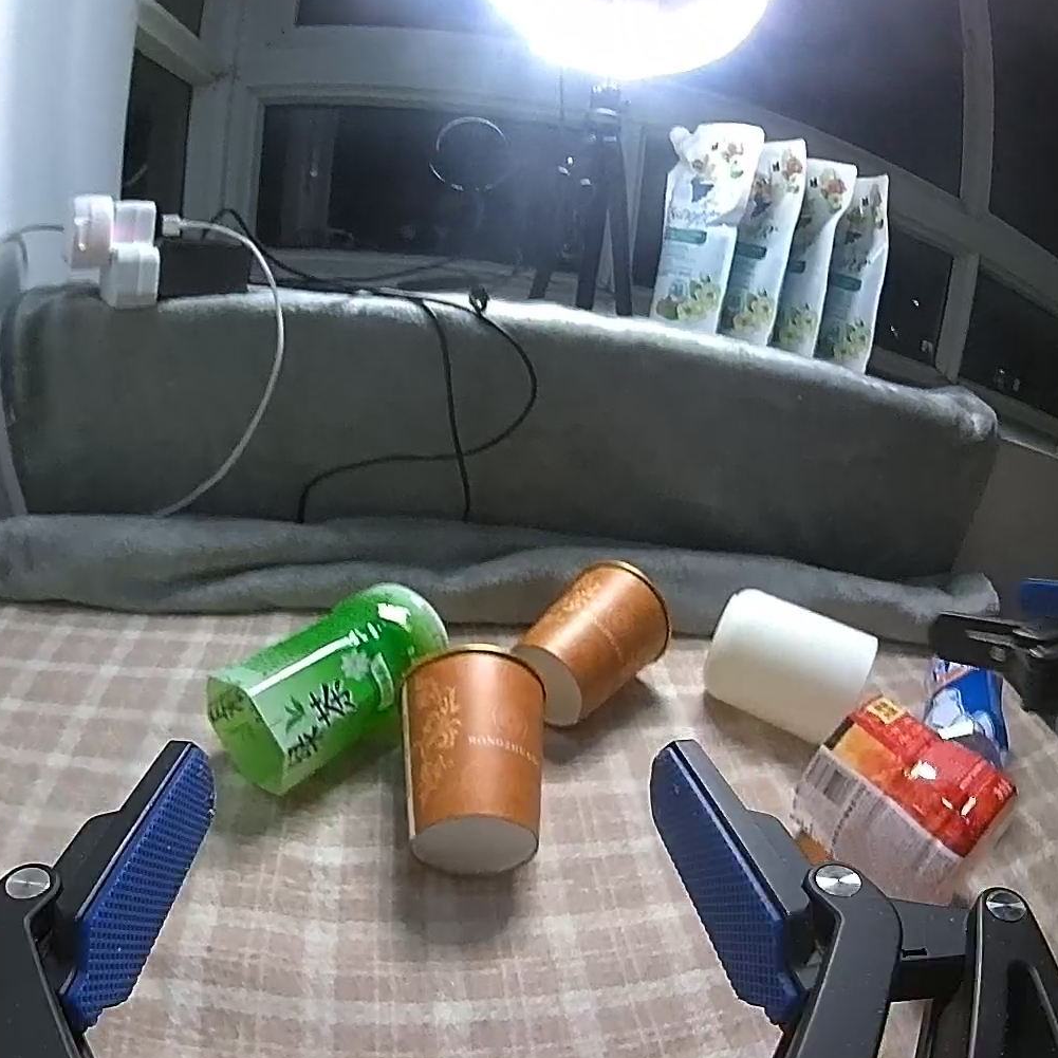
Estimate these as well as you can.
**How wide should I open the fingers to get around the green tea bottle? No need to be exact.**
That'd be about 6 centimeters.

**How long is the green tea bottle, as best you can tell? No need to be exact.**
I'd guess 13 centimeters.

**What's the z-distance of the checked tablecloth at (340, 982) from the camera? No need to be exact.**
The depth is 21 centimeters.

